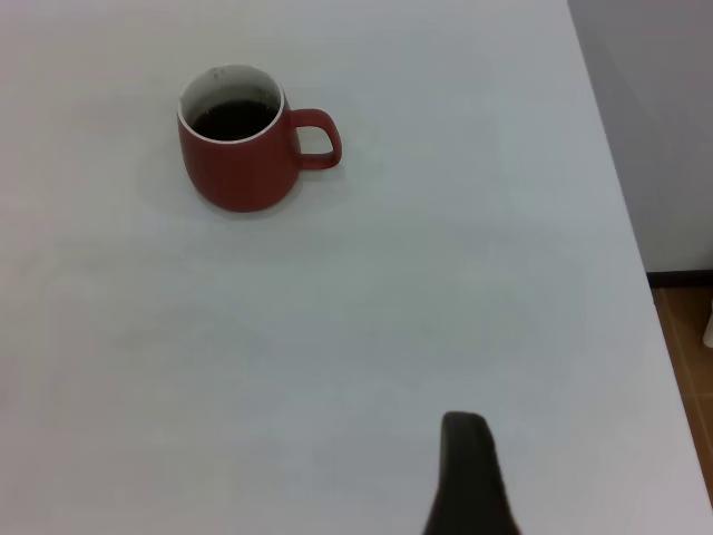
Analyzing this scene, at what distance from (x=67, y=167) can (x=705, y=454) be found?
1362 millimetres

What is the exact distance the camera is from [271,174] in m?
0.538

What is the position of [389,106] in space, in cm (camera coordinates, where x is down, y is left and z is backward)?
(-15.5, -3.6, -63.1)

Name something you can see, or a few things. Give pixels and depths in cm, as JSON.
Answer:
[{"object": "red cup", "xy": [237, 145], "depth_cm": 49.9}, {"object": "wooden floor", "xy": [684, 368], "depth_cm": 150.8}]

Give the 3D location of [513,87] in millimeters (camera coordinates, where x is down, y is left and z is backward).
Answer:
(-176, -154, -646)

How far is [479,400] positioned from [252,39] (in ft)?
1.356

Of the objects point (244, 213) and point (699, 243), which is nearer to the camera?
point (244, 213)

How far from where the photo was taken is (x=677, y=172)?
3.631 ft

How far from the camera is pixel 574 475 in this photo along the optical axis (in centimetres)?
46.9

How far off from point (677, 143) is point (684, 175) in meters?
0.097

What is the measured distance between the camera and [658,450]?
47.9 centimetres

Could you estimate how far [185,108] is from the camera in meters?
0.535

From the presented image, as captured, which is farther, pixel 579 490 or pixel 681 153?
pixel 681 153

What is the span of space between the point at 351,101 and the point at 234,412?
0.310 m

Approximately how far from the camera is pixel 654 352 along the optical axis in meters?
0.515

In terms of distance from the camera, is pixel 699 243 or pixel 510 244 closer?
pixel 510 244

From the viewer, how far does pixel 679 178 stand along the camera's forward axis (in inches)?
44.23

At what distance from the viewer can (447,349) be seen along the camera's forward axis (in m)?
0.513
